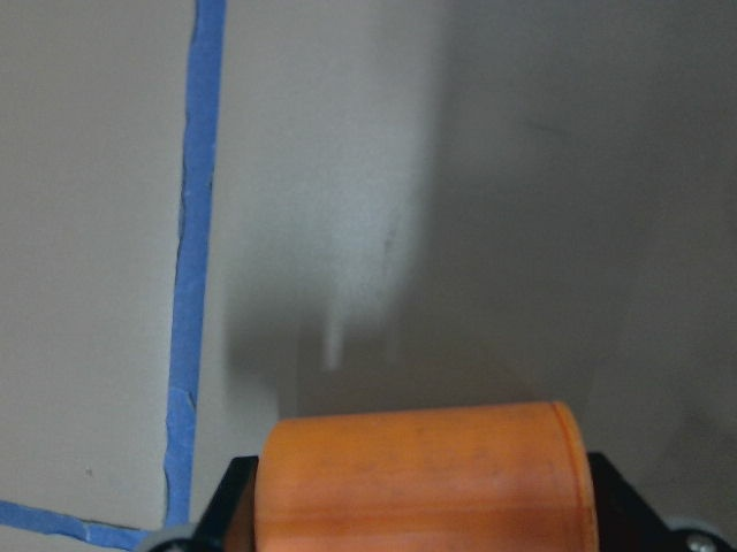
(1) Estimate how far from the lens point <437, 528> is. Use centimeters.
Solution: 12.0 cm
(2) Tell me the distance between the camera and the plain orange cylinder at <420, 476>. Use centimeters. It may not be in the frame, in which case answer "can't see it".
Solution: 12.5 cm
(3) Say the depth of point <600, 518>. Use centimeters.
Solution: 12.4 cm
